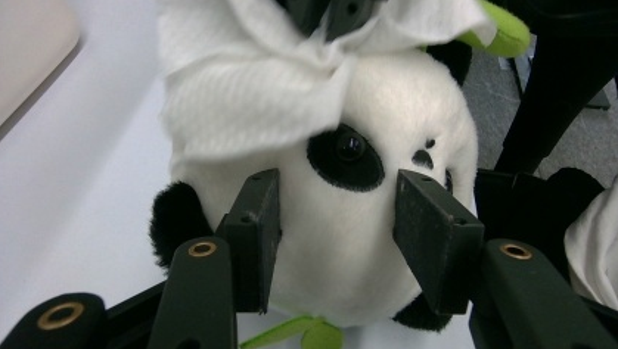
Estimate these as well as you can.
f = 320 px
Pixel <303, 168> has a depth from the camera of 11 cm.
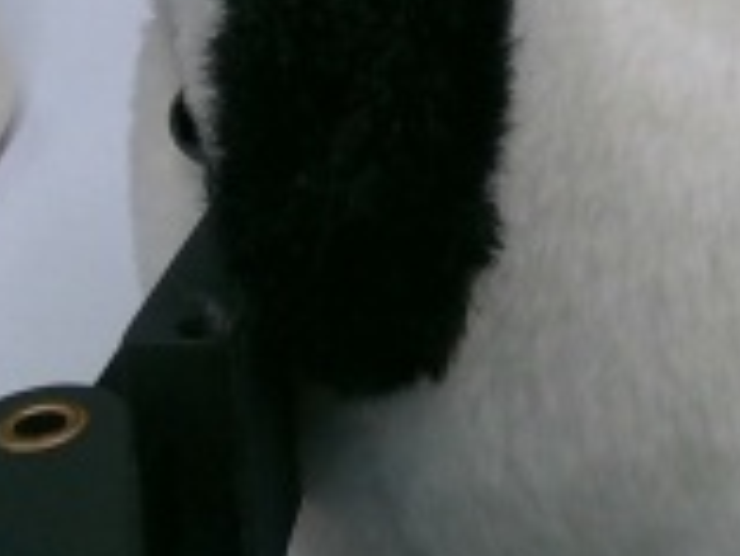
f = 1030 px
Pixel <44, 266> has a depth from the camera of 33 cm.
